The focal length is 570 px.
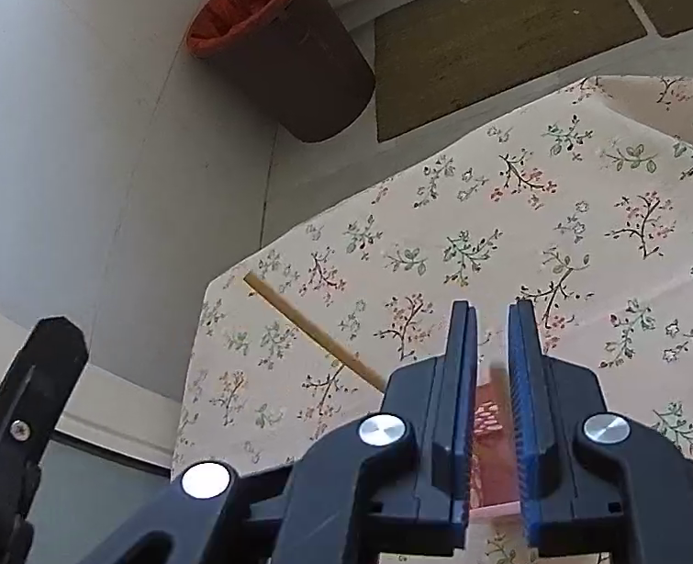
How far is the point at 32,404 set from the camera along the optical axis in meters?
0.137

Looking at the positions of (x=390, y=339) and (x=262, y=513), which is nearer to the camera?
(x=262, y=513)

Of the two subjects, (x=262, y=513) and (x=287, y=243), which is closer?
(x=262, y=513)

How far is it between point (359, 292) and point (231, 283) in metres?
0.176

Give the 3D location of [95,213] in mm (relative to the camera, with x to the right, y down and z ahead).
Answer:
(-350, -77, 724)

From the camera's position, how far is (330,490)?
0.074 metres

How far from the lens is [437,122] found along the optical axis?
35.89 inches

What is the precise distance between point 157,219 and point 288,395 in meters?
0.445

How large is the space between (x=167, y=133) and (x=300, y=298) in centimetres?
50.2

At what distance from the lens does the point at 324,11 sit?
0.902 m

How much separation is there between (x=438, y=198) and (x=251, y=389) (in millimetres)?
251

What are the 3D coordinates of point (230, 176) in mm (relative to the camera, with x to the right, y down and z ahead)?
(-215, -182, 1009)

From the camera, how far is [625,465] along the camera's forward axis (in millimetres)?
69

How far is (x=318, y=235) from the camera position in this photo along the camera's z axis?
551 mm

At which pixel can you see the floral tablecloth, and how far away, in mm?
(684, 265), 344 mm

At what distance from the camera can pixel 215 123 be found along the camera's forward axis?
1.004 meters

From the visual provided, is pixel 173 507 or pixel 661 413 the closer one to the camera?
pixel 173 507

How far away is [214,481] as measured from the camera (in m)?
0.076
